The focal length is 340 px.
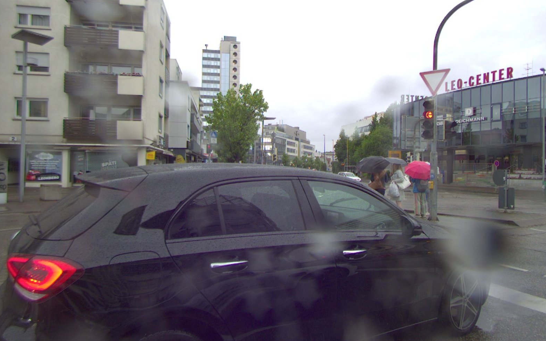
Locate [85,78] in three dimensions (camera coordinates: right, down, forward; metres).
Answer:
(-11.67, -5.53, 20.96)

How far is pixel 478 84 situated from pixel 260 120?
23957 mm

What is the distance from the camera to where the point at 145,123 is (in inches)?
881

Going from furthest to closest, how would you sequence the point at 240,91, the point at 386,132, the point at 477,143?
the point at 386,132, the point at 477,143, the point at 240,91

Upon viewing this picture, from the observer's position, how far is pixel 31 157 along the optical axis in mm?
20954

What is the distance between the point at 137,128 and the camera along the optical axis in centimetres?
2150

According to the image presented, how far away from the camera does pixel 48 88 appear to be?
825 inches

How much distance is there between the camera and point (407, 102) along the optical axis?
10317mm

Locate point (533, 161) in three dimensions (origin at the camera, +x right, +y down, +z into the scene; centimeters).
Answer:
(3373, -114, 4518)

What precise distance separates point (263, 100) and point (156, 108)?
31.7 ft

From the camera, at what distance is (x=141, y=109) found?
71.7ft

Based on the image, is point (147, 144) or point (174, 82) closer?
point (147, 144)

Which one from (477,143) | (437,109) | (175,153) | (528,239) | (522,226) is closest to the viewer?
(528,239)

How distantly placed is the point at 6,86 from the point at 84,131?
5293mm

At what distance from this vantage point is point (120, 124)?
2131 centimetres

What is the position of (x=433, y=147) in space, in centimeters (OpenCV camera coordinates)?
(2581, -366, 5575)

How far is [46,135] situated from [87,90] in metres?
3.65

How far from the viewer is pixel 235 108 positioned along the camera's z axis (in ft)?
102

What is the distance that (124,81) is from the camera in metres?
21.3

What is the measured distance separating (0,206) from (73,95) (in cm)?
1219

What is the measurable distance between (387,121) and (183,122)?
53273 millimetres

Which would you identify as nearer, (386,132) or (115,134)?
(115,134)

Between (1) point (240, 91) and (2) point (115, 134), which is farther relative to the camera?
(1) point (240, 91)
